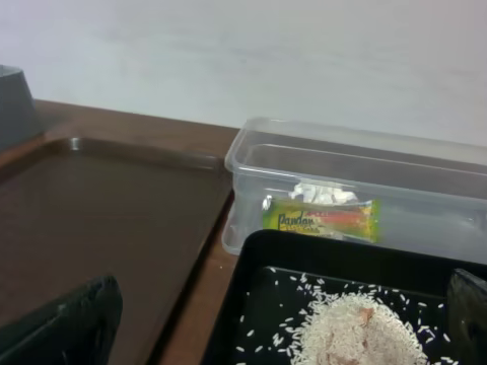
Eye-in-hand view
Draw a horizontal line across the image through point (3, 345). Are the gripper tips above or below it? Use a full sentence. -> In the image, the gripper tips are above point (3, 345).
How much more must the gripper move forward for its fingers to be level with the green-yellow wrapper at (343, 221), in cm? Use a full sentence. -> The remaining forward travel before the fingers are even with the green-yellow wrapper at (343, 221) is 23.8 cm.
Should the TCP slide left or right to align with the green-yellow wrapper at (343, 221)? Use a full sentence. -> The green-yellow wrapper at (343, 221) lies to the gripper's right.
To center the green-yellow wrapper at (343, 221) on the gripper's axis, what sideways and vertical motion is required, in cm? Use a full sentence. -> The alignment correction needed for the green-yellow wrapper at (343, 221) in the end effector's frame is 7.2 cm right and 11.8 cm down.
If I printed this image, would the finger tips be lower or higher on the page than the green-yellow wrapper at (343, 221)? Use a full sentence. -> In the image, the finger tips appear lower than the green-yellow wrapper at (343, 221).
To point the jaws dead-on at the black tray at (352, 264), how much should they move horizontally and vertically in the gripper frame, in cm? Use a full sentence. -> Aligning the claw with the black tray at (352, 264) in the tool frame takes 7.0 cm right and 12.6 cm down.
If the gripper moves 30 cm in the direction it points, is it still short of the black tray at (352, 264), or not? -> No.
